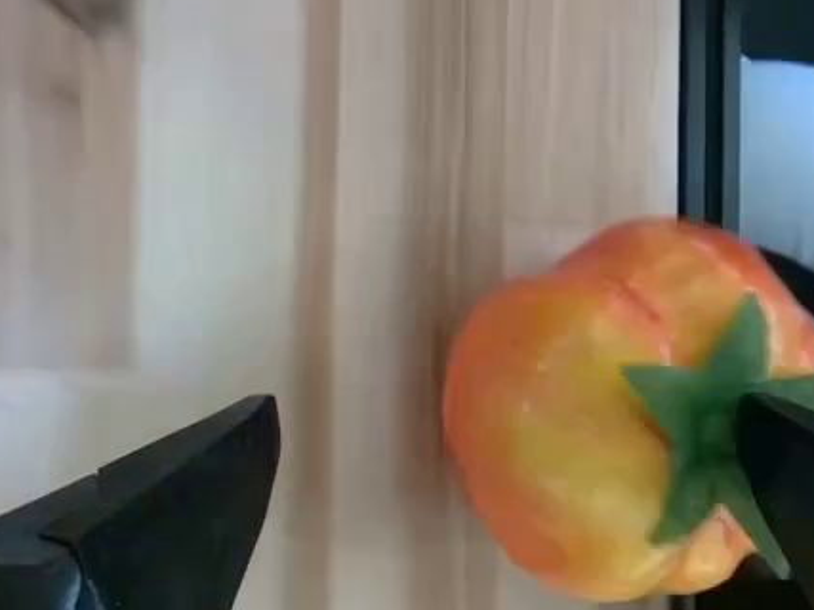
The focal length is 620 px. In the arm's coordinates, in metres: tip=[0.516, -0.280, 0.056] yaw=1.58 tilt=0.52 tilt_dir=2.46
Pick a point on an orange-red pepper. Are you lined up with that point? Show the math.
Orange-red pepper: pixel (601, 437)
Spot straight below the gripper: (431, 404)
Error right in the picture ≈ 0.013 m
Error up in the picture ≈ -0.002 m
Picture right, in the arm's axes = (cos(yaw), sin(yaw)) = (cos(1.58), sin(1.58)) = (-0.009, 1.000)
Picture up, in the arm's axes = (-sin(yaw), cos(yaw)) = (-1.000, -0.009)
Move = error right · picture right + error up · picture up = 0.013 · (-0.009, 1.000) + (-0.002) · (-1.000, -0.009) = (0.002, 0.013) m
New position = tip + move = (0.516, -0.280) + (0.002, 0.013) = (0.518, -0.267) m
Distance to move = √(0.002² + 0.013²) = 0.013 m
Lined up (within 0.02 m)? 0.013 < 0.02, so yes
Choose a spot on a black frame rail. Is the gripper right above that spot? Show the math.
Black frame rail: pixel (704, 84)
Spot straight below the gripper: (431, 404)
Error right in the picture ≈ 0.079 m
Error up in the picture ≈ 0.087 m
Picture right, in the arm's axes = (cos(yaw), sin(yaw)) = (cos(1.58), sin(1.58)) = (-0.009, 1.000)
Picture up, in the arm's axes = (-sin(yaw), cos(yaw)) = (-1.000, -0.009)
Move = error right · picture right + error up · picture up = 0.079 · (-0.009, 1.000) + 0.087 · (-1.000, -0.009) = (-0.088, 0.078) m
New position = tip + move = (0.516, -0.280) + (-0.088, 0.078) = (0.428, -0.202) m
Distance to move = √((-0.088)² + 0.078²) = 0.118 m
Lined up (within 0.02 m)? 0.118 ≥ 0.02, so no
